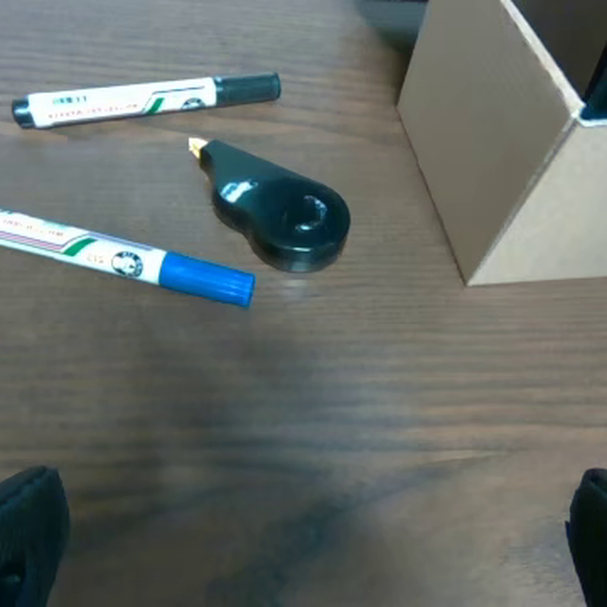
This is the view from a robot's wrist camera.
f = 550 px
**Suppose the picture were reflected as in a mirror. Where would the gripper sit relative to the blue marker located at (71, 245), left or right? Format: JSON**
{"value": "left"}

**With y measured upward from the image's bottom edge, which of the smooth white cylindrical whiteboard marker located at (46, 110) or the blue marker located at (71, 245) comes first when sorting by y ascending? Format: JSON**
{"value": "the blue marker"}

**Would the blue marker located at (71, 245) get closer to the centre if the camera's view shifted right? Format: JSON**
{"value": "no"}

